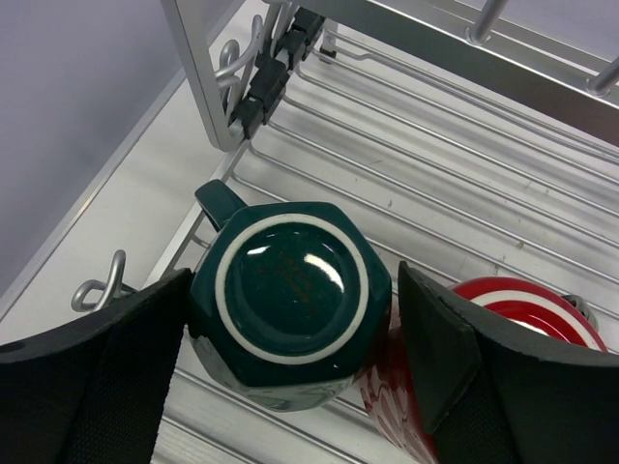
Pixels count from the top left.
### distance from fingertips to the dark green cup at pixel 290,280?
1.4 inches

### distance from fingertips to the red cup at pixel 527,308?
3.5 inches

